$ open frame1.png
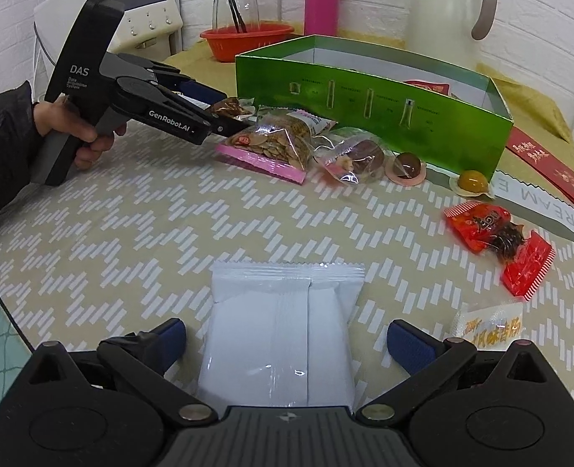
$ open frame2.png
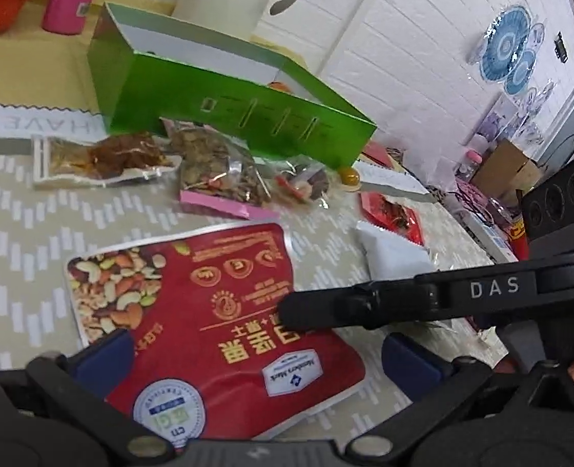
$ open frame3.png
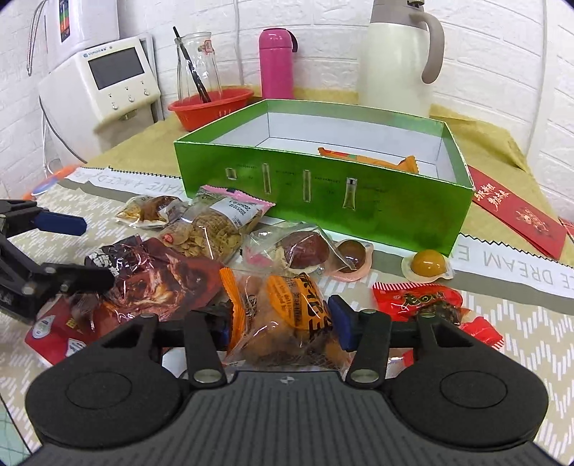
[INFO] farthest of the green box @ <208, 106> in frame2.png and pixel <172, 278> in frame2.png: The green box @ <208, 106> in frame2.png.
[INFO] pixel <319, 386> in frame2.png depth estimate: 17.1 centimetres.
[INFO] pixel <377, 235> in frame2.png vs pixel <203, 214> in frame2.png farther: Pixel <377, 235> in frame2.png.
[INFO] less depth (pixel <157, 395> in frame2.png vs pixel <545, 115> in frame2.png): Pixel <157, 395> in frame2.png.
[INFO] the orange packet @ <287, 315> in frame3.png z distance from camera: 10.4 centimetres.
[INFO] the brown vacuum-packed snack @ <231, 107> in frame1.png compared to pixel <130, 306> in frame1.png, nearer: Pixel <130, 306> in frame1.png.
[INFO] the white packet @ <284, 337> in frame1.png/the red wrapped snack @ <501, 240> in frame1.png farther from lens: The red wrapped snack.
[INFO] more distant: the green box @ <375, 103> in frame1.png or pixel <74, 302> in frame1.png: The green box @ <375, 103> in frame1.png.
